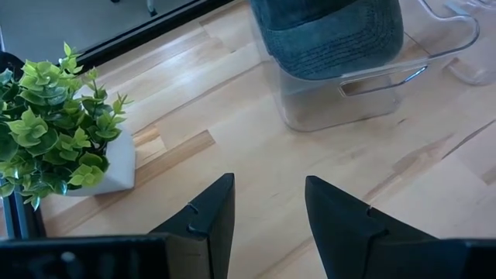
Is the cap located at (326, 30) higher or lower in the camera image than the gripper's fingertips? Higher.
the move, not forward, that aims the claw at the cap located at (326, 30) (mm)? Right: 63 millimetres / up: 74 millimetres.
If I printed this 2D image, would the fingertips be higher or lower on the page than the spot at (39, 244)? Higher.
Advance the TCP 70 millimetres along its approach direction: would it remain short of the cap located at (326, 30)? Yes.
